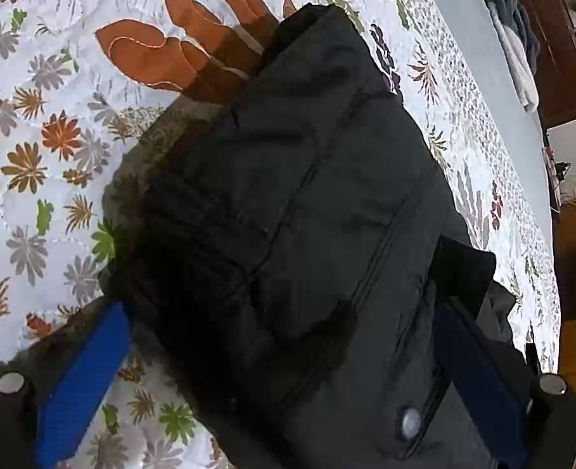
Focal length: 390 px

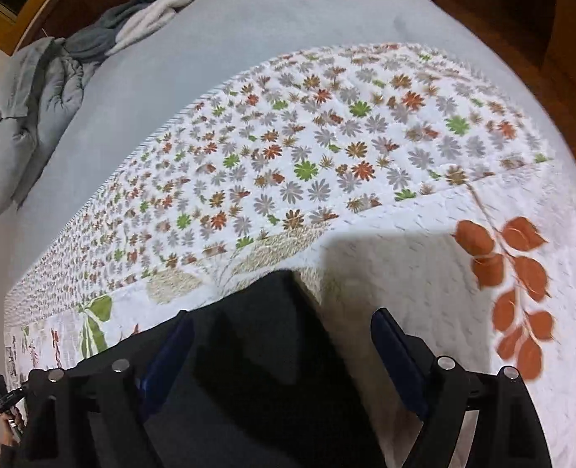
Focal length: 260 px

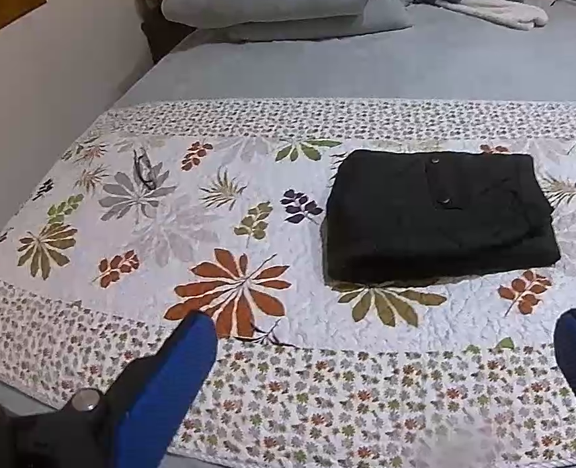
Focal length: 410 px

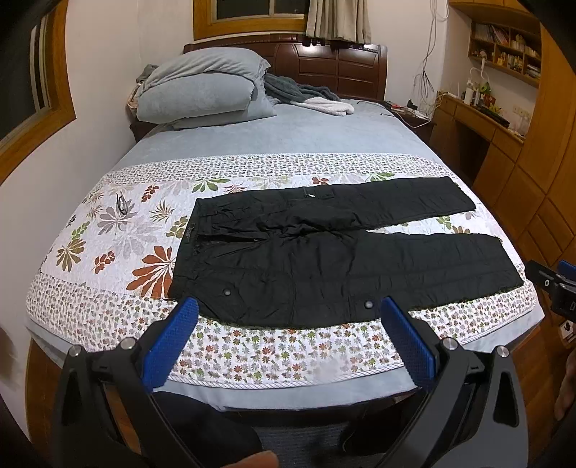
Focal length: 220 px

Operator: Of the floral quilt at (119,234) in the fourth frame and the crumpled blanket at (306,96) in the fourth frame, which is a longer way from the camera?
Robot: crumpled blanket
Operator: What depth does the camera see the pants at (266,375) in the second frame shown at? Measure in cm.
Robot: 12.4
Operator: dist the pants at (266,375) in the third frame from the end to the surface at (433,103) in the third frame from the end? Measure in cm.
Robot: 19.6
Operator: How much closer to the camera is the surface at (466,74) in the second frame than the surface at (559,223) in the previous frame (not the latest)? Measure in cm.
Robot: 42.0
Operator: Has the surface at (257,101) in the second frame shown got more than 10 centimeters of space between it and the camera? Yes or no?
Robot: Yes
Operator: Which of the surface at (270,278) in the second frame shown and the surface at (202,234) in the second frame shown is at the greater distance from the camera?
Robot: surface at (202,234) in the second frame shown
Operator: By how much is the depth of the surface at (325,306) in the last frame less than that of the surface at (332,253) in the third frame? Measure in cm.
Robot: 14.9
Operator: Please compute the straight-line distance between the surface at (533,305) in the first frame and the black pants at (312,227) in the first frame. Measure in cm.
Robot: 76.6
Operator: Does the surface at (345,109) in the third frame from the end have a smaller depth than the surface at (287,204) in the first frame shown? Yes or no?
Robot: No
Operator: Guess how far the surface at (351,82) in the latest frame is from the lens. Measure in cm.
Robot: 154.6
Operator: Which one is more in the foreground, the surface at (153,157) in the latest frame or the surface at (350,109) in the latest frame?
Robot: surface at (153,157) in the latest frame
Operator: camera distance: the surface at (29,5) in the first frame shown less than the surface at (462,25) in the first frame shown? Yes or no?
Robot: Yes
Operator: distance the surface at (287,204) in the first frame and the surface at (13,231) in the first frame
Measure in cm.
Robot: 7.8
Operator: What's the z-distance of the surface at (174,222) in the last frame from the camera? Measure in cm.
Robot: 56.8
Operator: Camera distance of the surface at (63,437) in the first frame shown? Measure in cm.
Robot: 6.3
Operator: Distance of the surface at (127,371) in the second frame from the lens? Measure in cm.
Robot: 6.0
